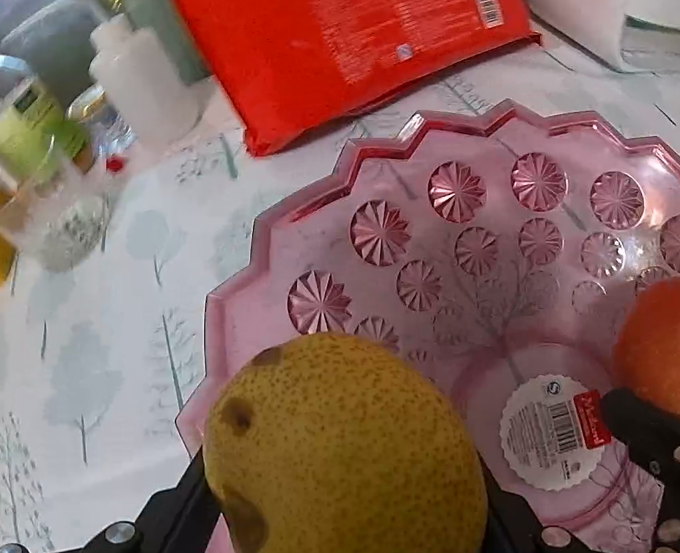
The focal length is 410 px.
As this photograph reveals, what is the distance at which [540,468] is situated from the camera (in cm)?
15.0

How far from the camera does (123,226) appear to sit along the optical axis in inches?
11.43

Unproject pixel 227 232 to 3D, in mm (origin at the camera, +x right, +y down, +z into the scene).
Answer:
(-72, -30, 261)

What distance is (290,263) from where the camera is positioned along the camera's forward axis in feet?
0.536

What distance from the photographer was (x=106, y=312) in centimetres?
24.8

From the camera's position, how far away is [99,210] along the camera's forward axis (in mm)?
291

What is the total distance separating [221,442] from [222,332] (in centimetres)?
7.4

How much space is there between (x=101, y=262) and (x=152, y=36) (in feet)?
0.623

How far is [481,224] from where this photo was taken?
191 mm

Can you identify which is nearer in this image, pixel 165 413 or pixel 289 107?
pixel 165 413

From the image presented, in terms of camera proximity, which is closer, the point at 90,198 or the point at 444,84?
the point at 90,198

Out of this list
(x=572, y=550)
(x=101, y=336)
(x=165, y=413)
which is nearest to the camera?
(x=572, y=550)

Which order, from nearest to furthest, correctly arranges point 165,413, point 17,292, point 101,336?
point 165,413 < point 101,336 < point 17,292

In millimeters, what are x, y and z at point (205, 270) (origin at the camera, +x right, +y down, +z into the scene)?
(-84, -5, 247)

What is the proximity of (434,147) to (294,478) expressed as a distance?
0.159 metres

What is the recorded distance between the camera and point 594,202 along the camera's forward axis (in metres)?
0.179

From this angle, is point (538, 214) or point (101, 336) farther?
point (101, 336)

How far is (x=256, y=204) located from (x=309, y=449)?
226mm

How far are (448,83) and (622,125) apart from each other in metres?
0.148

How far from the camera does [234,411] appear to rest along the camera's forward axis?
0.072m

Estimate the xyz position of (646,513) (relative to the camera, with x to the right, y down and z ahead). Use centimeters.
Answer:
(14.7, 10.2, 12.8)

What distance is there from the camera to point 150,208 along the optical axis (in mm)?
294

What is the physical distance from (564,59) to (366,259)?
0.327m
